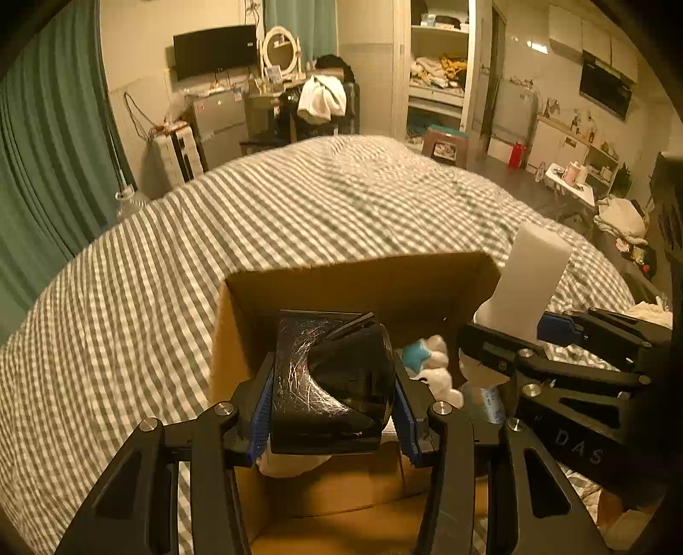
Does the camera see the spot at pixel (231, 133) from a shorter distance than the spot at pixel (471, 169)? Yes
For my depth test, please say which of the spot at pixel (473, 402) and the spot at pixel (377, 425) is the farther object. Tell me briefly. The spot at pixel (473, 402), by depth.
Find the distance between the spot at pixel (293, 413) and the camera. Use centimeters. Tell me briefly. 8.9 centimeters from the camera.
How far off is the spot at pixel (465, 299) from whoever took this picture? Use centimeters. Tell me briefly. The camera is 22.9 centimeters from the spot at pixel (465, 299).
